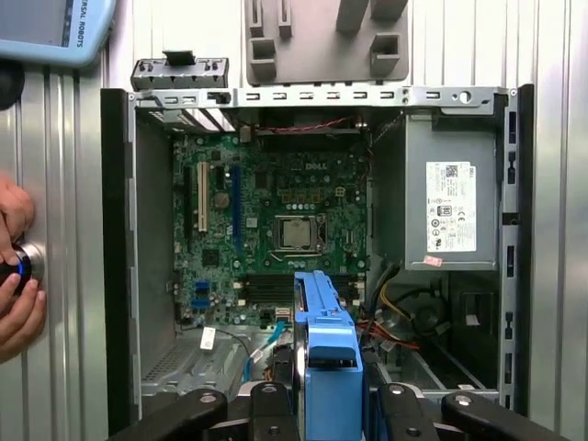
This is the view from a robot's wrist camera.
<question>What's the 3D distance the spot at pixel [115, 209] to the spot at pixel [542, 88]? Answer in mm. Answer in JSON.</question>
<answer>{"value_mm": 520}</answer>
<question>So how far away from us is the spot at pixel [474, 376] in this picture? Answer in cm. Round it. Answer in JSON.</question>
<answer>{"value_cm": 37}</answer>
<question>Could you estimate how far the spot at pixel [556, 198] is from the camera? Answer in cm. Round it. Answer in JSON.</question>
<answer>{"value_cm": 46}</answer>
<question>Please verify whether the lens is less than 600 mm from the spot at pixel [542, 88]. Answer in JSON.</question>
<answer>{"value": true}</answer>
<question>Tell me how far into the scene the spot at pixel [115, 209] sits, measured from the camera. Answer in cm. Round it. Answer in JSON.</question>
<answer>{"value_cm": 31}</answer>
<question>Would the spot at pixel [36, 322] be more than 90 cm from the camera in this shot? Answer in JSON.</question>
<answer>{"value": false}</answer>
